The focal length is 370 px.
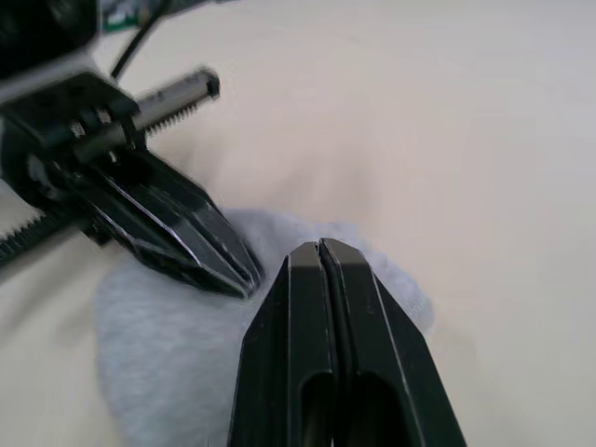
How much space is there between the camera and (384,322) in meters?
0.063

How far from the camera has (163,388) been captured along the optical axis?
9.8 cm

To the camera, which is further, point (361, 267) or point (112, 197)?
point (112, 197)

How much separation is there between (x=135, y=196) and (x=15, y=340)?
0.083m

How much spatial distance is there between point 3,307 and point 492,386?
0.193 m

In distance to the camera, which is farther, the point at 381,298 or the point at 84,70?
the point at 84,70

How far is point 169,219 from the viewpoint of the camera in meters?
0.121

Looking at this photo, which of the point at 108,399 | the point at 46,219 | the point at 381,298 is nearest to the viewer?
the point at 381,298

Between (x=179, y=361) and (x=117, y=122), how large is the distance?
85 millimetres

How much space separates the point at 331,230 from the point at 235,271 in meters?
0.045

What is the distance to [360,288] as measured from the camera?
6.9cm

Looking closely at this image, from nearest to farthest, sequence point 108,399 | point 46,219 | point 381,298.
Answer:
point 381,298, point 108,399, point 46,219

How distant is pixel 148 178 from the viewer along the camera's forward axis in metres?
0.136

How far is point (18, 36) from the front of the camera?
120 mm

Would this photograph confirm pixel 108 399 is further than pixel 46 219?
No

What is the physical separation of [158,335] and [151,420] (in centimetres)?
2.5

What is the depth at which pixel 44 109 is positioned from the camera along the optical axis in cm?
12.3

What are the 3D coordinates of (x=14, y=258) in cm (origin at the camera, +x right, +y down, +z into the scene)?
(-11.2, 1.5, 14.2)

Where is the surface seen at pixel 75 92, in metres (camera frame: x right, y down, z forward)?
(-0.080, -0.046, 0.129)

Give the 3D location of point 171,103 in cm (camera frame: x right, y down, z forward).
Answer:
(-5.0, -4.6, 14.4)

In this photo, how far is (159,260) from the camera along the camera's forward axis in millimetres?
123

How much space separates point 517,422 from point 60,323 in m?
0.158

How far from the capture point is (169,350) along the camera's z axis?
106mm
